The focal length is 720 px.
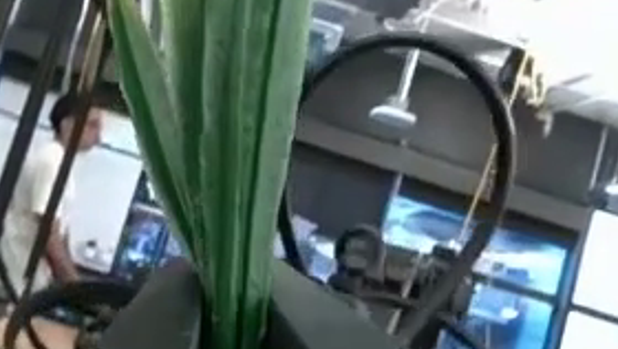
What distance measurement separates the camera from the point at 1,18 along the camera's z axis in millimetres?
477

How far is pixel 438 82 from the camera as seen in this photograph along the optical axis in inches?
193.00

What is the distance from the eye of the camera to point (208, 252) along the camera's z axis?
97 millimetres

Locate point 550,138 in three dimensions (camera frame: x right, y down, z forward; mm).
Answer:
(1554, -242, 5112)

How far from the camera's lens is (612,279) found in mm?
5081

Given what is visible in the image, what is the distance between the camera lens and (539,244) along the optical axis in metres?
5.053

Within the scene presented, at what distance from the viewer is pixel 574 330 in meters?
5.003

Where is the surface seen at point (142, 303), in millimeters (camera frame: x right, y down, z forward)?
(-20, 16, 85)

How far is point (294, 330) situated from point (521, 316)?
5.167m

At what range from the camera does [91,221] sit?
4387 millimetres

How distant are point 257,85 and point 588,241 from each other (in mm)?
5325

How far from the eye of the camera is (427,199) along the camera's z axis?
4.856m

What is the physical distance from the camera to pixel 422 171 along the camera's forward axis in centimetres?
482.0

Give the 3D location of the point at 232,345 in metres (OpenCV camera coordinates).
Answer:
(-0.010, 0.022, 0.094)
